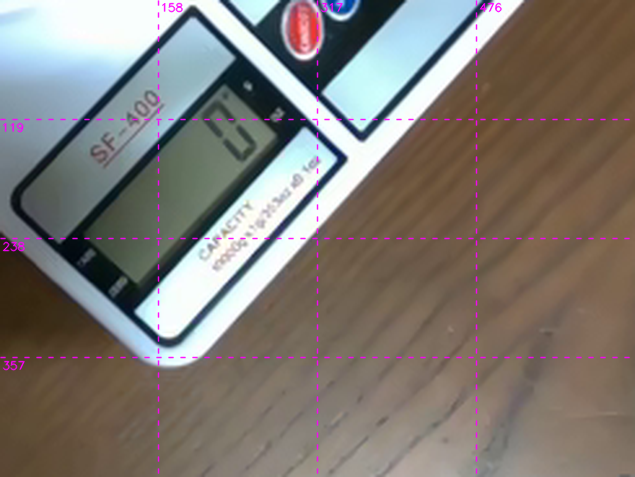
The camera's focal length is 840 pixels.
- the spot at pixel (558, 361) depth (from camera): 24.3 centimeters
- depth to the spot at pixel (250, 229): 21.3 centimeters
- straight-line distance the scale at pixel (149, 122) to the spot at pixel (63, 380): 7.1 centimeters
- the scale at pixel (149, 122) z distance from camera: 20.6 centimeters
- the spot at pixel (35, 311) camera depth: 21.5 centimeters
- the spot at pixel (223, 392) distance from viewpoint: 22.4 centimeters
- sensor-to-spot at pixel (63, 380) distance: 21.5 centimeters
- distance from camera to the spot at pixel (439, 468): 23.4 centimeters
